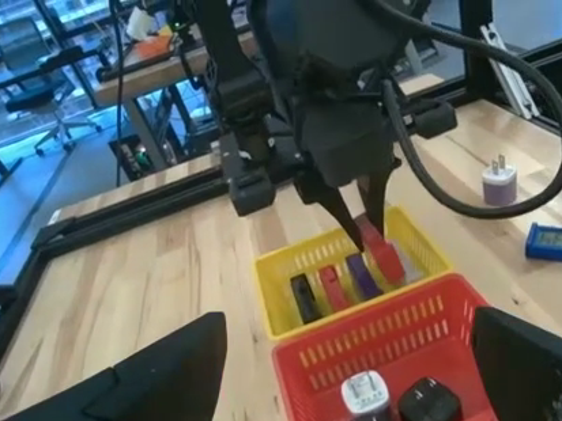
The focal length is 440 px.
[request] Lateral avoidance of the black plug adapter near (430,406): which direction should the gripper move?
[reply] Left.
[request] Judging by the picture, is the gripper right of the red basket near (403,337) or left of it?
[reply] Left.
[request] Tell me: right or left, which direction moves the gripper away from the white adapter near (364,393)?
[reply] Left.
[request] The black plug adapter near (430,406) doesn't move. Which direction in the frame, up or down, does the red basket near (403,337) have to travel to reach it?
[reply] Down.
